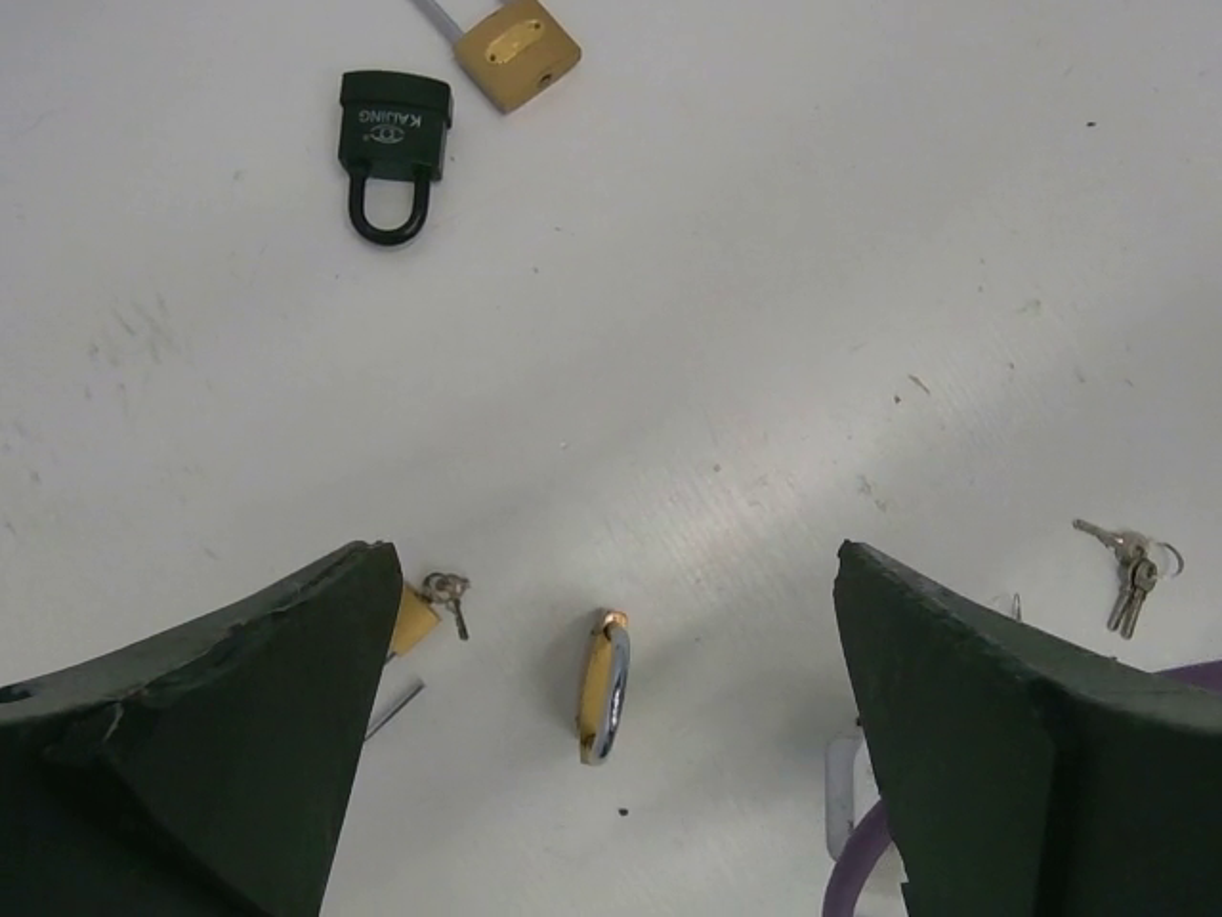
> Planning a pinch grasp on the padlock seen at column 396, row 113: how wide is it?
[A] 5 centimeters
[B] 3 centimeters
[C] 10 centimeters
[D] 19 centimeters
[A] 5 centimeters
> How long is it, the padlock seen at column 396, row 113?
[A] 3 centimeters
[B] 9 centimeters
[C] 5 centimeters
[B] 9 centimeters
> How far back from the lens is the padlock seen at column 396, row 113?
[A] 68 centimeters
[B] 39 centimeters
[B] 39 centimeters
